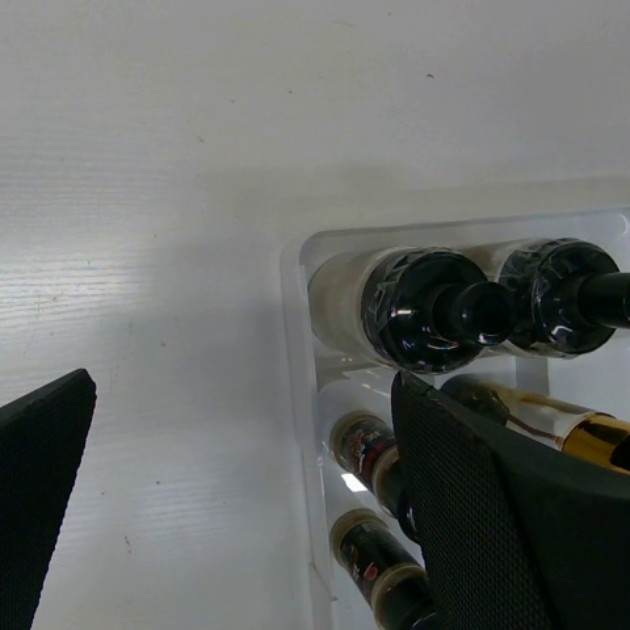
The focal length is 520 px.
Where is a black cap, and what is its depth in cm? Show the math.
Pixel: (617, 301)
Opposite edges: (623, 273), (623, 327)
Size in pixels = 327 - 273 = 54 px
True size ≈ 2.3 cm
Distance = focal length * true size / size in pixels = 520 * 2.3 / 54 = 22.1 cm
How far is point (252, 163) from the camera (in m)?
0.319
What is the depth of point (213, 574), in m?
0.332
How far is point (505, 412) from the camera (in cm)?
28.9
